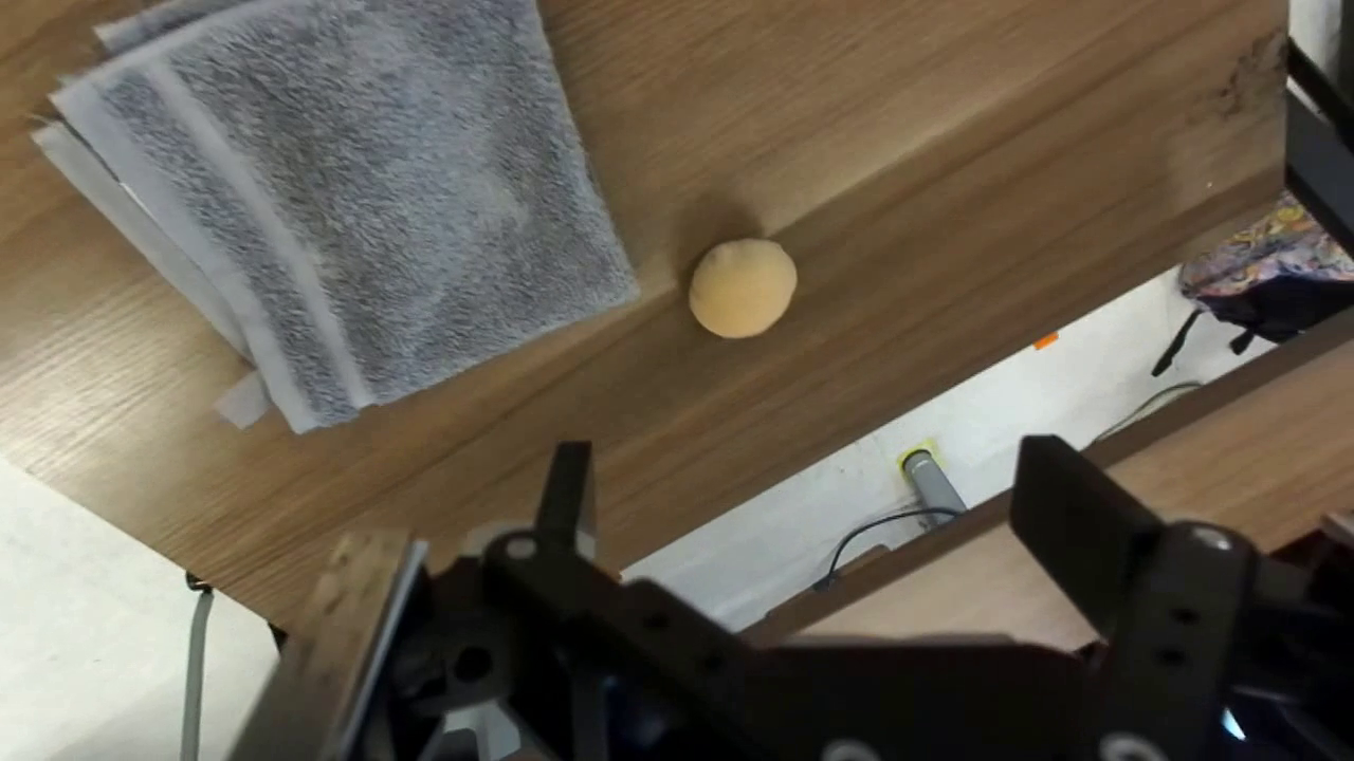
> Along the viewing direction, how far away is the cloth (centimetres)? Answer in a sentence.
The camera sees the cloth at a depth of 30.5 centimetres.
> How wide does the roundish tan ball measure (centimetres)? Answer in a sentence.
Edge to edge, the roundish tan ball spans 5.0 centimetres.
